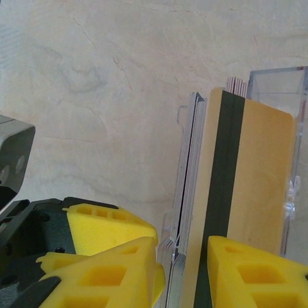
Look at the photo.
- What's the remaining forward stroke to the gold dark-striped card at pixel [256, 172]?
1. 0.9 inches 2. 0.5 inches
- 1
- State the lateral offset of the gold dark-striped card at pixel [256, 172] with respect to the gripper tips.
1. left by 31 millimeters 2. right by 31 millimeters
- 2
